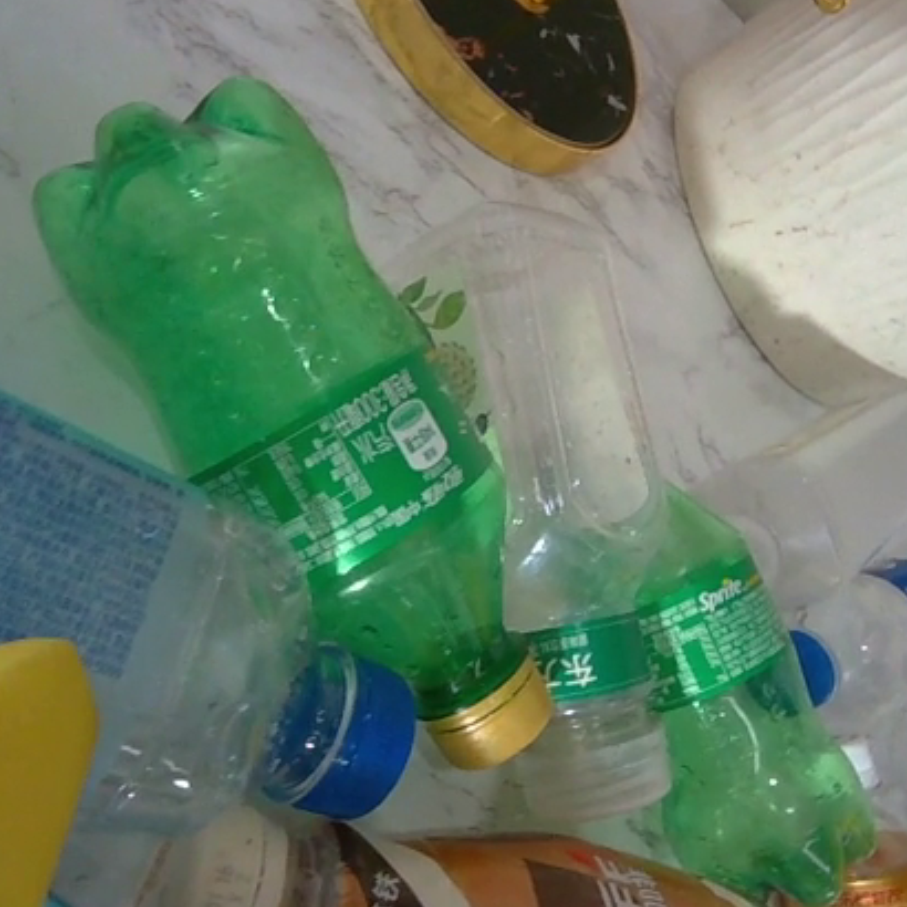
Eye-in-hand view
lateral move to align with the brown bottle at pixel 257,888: Left: 2 inches
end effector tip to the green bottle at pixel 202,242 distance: 5 inches
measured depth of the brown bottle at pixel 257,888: 6 inches
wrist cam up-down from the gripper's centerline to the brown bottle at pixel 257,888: Down: 3 inches
